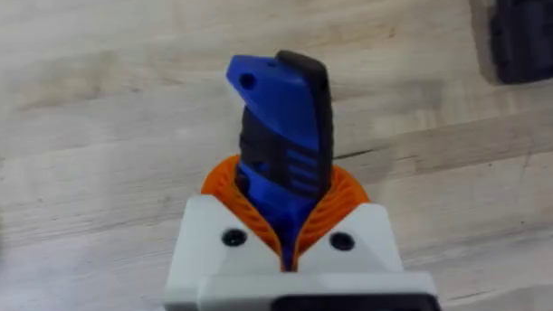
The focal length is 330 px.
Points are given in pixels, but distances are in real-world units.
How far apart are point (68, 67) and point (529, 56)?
1.506 feet

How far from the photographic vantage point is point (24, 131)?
35.3 cm

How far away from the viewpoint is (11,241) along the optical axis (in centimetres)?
36.0

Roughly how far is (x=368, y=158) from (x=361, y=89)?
7.3cm

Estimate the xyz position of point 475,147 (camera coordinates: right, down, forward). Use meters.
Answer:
(0.210, -0.008, 0.348)

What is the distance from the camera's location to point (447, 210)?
0.352m

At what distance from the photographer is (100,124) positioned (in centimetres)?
35.2

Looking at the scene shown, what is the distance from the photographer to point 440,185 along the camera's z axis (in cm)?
35.1

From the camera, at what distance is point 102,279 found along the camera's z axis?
36.1 centimetres

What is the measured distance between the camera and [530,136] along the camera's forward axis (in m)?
0.346

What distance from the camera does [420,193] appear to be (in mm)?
352

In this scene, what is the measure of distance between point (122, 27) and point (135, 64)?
0.133ft

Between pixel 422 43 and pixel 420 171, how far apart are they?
5.26 inches

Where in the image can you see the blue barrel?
(281, 126)

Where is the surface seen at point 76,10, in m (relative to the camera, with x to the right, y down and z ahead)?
(-0.210, -0.153, 0.343)
